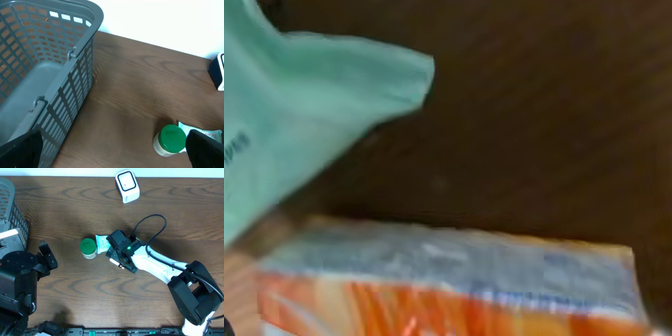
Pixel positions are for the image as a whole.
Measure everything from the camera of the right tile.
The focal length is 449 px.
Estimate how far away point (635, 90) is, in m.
0.085
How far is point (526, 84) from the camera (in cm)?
8.9
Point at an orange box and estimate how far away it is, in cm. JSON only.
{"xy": [428, 311], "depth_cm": 7.7}
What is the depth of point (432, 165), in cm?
9.9
